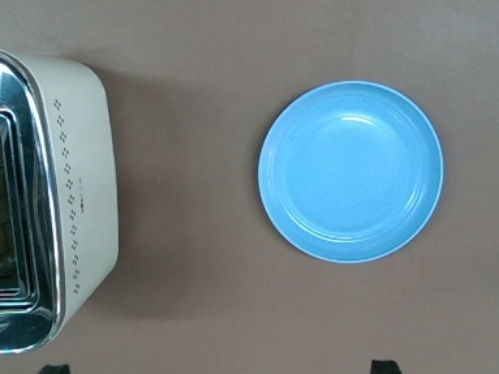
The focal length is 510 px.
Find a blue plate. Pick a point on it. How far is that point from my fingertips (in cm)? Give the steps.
Where the fingertips would meet: at (225, 373), depth ≈ 16.4 cm
Blue plate: at (352, 160), depth ≈ 55.5 cm
Forward = object depth - fingertip depth = 55.5 - 16.4 = 39.1 cm
Right of the fingertips ≈ 11.5 cm
Down from the fingertips ≈ -8.6 cm
Distance = √(forward² + right² + down²) = √(39.1² + 11.5² + (-8.6)²) = 41.7 cm
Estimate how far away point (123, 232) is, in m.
0.578
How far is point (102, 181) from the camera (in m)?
0.500
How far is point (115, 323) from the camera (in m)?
0.599
